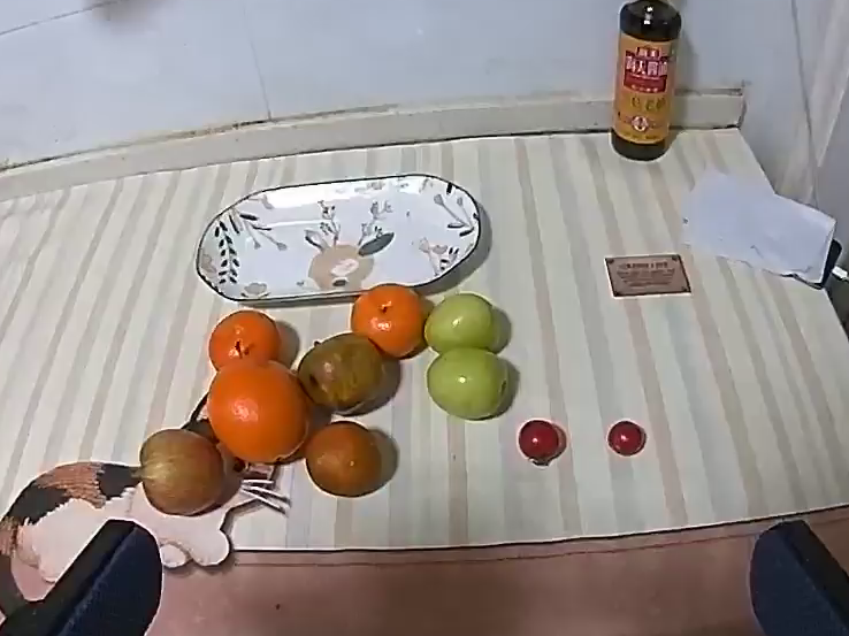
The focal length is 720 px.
Q1. Would the horizontal pixel coordinate of the centre be larger than that of the fruit plate @ [290, 244]?
A1. Yes.

Q2. After the wrist spins the camera 180 degrees about its viewing axis, where does the fruit plate @ [290, 244] appear, right or left?
A2. Right.

